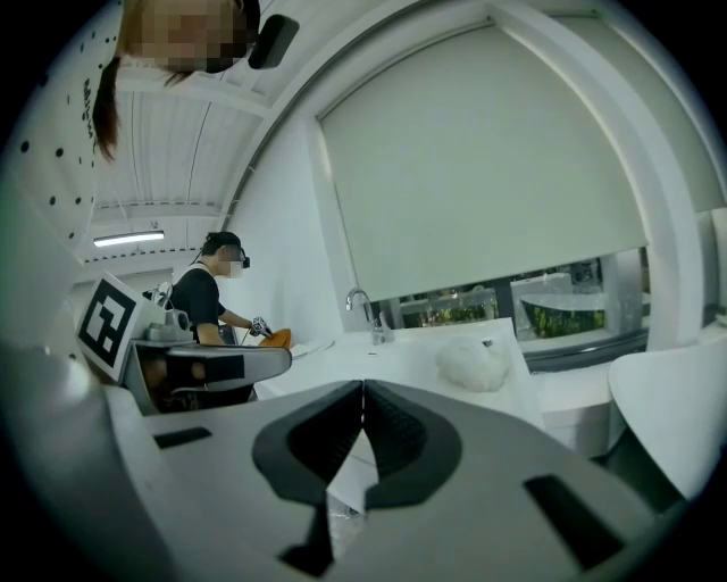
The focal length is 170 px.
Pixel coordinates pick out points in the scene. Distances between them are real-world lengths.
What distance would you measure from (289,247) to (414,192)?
0.89 meters

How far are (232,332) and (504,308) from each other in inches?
139.31

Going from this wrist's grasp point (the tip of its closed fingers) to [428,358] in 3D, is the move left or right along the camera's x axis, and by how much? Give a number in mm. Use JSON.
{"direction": "right", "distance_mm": 199}

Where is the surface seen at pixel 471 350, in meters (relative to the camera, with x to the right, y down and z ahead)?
(0.225, 0.126, 0.320)

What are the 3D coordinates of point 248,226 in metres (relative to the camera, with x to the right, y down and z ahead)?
(-1.324, -0.726, 1.650)

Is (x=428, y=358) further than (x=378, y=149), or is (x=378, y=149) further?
(x=378, y=149)

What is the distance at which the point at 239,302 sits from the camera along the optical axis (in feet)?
7.08

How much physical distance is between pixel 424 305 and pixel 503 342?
102.3 cm

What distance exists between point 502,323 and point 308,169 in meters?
1.30

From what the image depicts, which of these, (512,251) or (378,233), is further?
(378,233)

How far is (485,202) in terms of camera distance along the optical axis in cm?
58.6

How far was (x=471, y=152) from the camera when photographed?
1.856 ft

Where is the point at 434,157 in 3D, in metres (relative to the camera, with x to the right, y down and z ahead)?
(0.328, -0.638, 0.666)

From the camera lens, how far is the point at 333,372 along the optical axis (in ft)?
1.93

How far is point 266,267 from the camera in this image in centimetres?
142.1

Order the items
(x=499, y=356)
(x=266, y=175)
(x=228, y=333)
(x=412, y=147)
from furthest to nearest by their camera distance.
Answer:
(x=228, y=333), (x=266, y=175), (x=412, y=147), (x=499, y=356)

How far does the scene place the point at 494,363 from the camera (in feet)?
0.91

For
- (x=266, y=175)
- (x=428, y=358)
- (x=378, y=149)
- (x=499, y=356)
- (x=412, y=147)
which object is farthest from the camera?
(x=266, y=175)

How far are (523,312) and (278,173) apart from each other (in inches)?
92.79

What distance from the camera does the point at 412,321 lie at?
149.8 centimetres

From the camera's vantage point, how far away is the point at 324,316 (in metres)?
1.00

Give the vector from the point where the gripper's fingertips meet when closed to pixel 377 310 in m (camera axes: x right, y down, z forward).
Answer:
(0.087, 0.079, 1.035)

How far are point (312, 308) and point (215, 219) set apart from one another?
286.2 cm

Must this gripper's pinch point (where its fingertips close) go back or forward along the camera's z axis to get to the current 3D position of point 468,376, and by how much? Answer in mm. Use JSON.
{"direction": "forward", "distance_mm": 185}

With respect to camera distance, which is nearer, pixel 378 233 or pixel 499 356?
pixel 499 356

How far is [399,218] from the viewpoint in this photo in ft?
2.72

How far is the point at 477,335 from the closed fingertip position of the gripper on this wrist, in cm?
53.9
